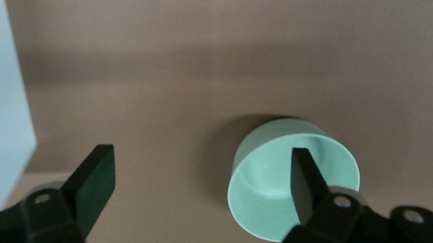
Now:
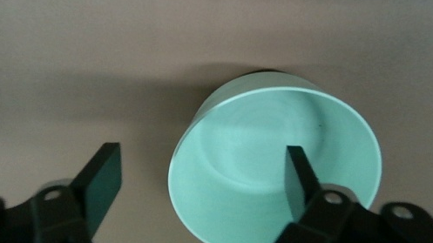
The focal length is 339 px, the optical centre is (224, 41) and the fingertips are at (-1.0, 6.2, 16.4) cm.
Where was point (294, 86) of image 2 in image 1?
[307, 133]
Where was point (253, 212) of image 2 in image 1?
[280, 212]
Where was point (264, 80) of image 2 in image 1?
[285, 126]
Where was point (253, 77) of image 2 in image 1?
[278, 123]
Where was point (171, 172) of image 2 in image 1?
[229, 194]
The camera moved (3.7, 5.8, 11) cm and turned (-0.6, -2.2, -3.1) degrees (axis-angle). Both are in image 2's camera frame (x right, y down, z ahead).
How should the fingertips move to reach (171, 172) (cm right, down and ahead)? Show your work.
Match in image 1: (229, 194)
Lens distortion: small
Without the rotation = (229, 194) rotated by (0.6, 2.2, 3.1) degrees = (234, 190)
Parallax in x = 234 - 171 = 63 px
Pixels from centre = 234 - 224 = 10 px
Depth = (focal length × move right - pixels from centre × move ahead) / parallax = (339 × 3.7 - 10 × 11) / 63 = (1254.3 - 110) / 63 = 1144.3 / 63 = 18.2 cm
Right of the camera = (x - centre x) × depth / focal length = (171 - 224) × 18.2 / 339 = -2.8 cm
Down from the camera = (y - centre y) × depth / focal length = (172 - 41) × 18.2 / 339 = 7.0 cm
Offset = (right, down, depth) - fingertips = (-2.8, 7.0, 18.2) - (-1.0, 6.2, 16.4) = (-1.8, 0.8, 1.8) cm
Between the fingers? no
